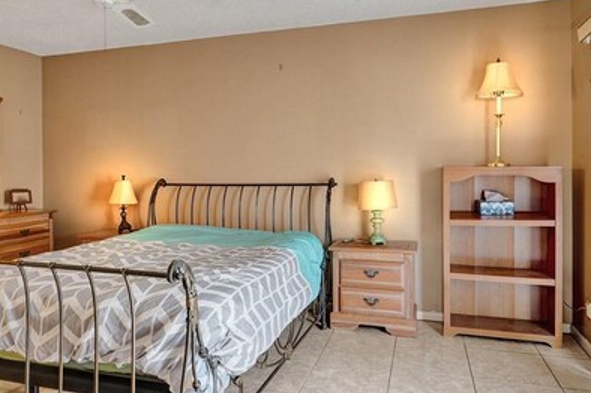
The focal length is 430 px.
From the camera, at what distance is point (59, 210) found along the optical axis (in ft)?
16.3

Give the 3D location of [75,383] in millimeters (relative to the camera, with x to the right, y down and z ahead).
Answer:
(-1017, 856, 2029)

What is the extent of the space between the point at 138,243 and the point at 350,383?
1.86 metres

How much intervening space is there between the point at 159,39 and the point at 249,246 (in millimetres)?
2502

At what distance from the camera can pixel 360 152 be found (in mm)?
3975

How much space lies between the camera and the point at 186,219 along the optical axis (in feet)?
14.7

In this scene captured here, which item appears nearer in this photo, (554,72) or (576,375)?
(576,375)

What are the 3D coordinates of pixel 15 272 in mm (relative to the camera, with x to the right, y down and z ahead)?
(-1545, 412, 2369)

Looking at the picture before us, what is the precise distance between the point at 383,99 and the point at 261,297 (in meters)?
2.30

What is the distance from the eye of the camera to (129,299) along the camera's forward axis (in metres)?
1.81

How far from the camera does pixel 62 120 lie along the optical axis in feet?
16.1

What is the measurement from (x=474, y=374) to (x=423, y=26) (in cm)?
276

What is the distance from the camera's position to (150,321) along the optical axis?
191cm

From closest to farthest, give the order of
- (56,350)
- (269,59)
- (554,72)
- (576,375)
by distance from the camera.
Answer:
(56,350) → (576,375) → (554,72) → (269,59)

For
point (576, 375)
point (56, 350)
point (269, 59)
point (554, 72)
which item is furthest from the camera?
point (269, 59)

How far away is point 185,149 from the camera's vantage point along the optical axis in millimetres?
4498

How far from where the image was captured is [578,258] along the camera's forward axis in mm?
3457

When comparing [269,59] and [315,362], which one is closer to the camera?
[315,362]

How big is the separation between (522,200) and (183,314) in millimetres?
2964

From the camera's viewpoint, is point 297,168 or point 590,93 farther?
point 297,168

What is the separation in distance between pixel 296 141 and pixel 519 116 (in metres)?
1.93

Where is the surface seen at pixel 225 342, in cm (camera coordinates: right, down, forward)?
(-31, 64, 195)

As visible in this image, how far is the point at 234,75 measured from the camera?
4.27 metres
